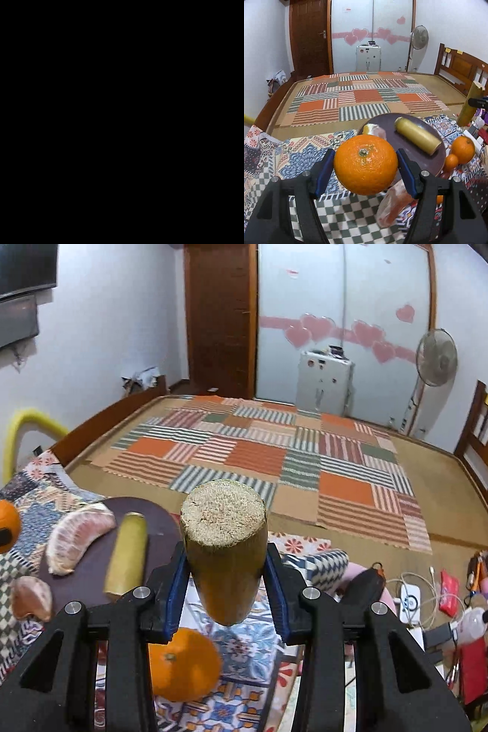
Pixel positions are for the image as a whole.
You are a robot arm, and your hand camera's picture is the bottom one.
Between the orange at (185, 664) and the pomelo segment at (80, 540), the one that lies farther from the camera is the pomelo segment.
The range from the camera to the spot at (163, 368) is 2.194 m.
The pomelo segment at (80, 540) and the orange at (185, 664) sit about 0.205 m from each other.
